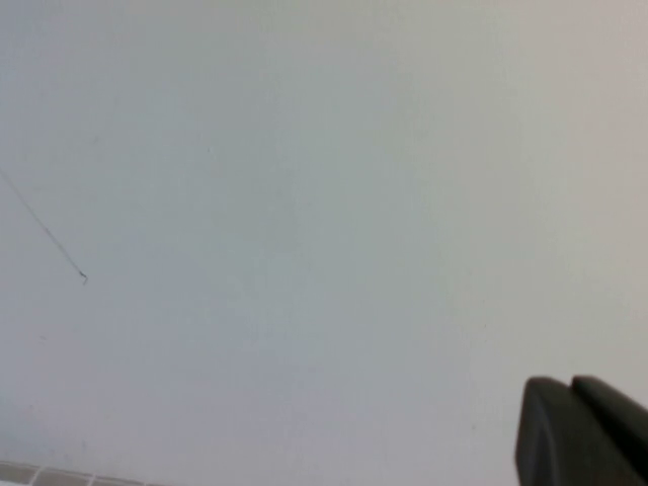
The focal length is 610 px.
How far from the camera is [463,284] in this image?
550 millimetres

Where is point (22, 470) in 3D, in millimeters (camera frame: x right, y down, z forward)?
(-272, 195, 564)

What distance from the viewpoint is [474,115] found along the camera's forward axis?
0.511 m

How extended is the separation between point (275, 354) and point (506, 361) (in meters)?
0.212

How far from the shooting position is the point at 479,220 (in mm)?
535

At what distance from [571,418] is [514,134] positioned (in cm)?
45.4

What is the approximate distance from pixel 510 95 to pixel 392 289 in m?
0.191

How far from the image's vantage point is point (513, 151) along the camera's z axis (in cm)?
51.9

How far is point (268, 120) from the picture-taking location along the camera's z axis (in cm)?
51.3

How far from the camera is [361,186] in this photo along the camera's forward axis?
1.733 ft

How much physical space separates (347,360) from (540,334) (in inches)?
6.93

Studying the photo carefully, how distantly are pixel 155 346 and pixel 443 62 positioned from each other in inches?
13.97

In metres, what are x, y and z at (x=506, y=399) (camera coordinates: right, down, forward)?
(0.172, 0.133, 0.575)

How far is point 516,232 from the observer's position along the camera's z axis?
0.538m

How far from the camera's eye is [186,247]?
0.543 m

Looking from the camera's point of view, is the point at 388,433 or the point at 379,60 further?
the point at 388,433

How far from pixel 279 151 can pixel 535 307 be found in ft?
0.874

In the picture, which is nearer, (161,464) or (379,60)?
(379,60)

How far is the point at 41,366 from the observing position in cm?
57.0

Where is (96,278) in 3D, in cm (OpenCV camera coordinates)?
(-20.2, 2.0, 55.3)
